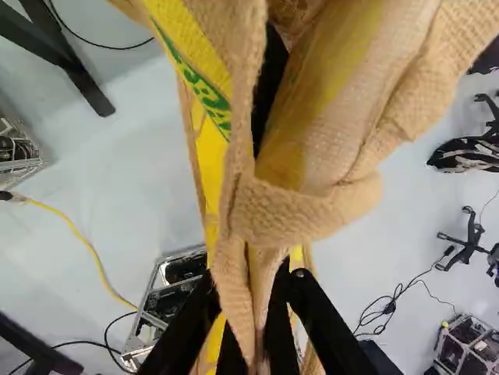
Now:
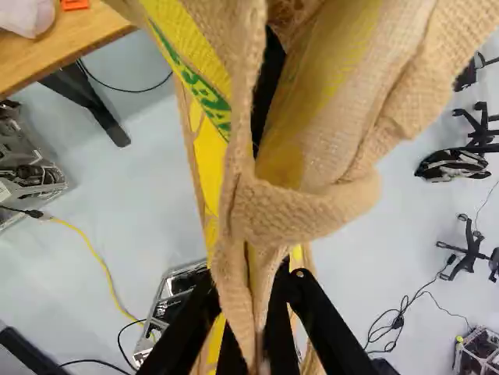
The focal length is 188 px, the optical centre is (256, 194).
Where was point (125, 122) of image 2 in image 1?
[108, 86]
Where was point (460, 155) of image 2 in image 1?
[476, 145]
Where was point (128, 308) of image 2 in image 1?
[118, 291]
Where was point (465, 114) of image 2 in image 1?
[487, 100]
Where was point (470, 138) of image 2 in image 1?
[489, 127]
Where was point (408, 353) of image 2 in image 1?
[396, 337]
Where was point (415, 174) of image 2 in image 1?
[428, 163]
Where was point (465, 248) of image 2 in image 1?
[465, 240]
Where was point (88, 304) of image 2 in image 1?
[77, 287]
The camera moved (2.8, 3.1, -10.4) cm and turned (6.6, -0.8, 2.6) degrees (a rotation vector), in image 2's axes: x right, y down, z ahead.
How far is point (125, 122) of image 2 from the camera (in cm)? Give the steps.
Same point in image 1: (108, 86)
Lens distortion: small
Corrected for the turn = (108, 86) rotated by (-6.6, 0.8, -2.6) degrees = (116, 120)
Parallax in x = 116 − 125 = -9 px, too small to triangulate
Depth by eye ≈ 95.2 cm
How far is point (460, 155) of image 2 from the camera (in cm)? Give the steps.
Same point in image 1: (476, 145)
Lens distortion: too large to triangulate
Depth by eye ≈ 156.7 cm
